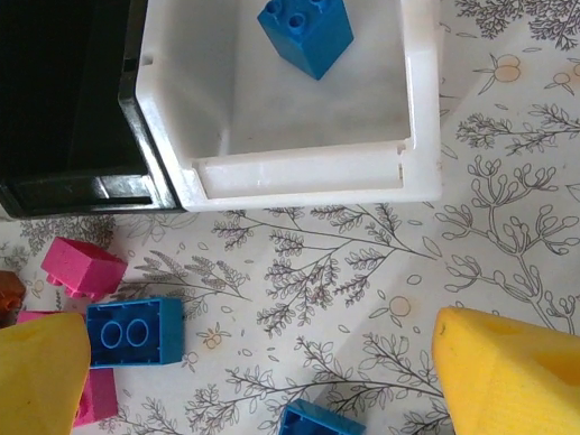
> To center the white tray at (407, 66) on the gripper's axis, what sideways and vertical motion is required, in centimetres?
Right by 5.3 centimetres, up by 3.8 centimetres
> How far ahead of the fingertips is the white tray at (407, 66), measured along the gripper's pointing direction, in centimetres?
8.5 centimetres
